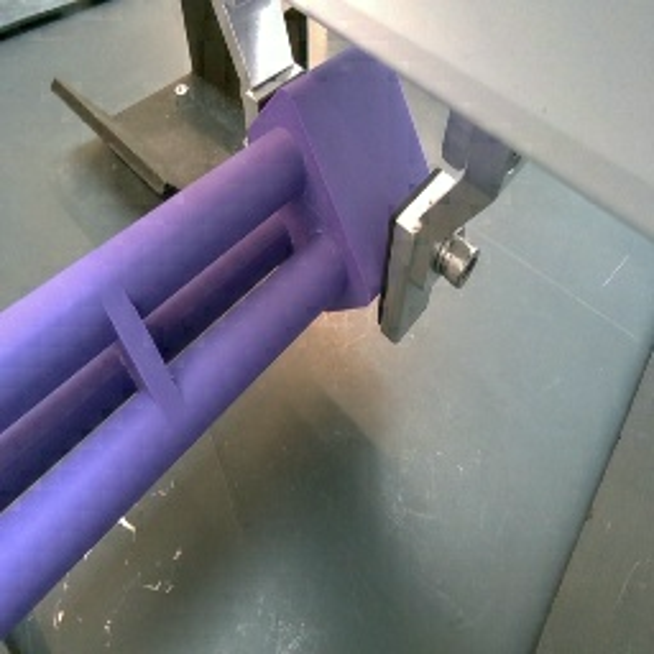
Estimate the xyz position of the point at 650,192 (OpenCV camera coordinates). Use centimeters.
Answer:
(4.5, -1.4, 5.4)

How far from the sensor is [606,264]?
222 mm

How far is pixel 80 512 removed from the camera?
0.09 metres

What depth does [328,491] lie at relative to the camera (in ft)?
0.52

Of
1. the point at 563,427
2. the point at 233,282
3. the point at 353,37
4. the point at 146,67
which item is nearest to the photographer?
the point at 353,37

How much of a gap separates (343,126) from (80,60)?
1.051 ft

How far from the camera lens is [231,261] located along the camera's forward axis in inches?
5.20

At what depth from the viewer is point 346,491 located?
0.522 ft

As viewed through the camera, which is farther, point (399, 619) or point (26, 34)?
point (26, 34)

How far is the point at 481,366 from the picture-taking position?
0.619 feet

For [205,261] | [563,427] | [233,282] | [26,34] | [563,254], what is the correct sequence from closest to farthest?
[205,261] → [233,282] → [563,427] → [563,254] → [26,34]

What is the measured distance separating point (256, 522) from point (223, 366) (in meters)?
0.07

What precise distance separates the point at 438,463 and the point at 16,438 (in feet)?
0.47

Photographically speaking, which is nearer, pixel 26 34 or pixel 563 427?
pixel 563 427

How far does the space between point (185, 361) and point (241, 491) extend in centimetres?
6.8

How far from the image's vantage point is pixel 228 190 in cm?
11.1

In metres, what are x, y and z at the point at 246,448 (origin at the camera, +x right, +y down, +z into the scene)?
(-0.031, 0.038, 0.168)

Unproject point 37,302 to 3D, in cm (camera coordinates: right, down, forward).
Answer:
(-6.2, -0.4, 8.7)

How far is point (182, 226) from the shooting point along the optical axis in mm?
103

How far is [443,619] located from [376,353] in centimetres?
8.7

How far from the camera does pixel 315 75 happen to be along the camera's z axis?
0.411ft

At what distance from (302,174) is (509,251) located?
0.502ft
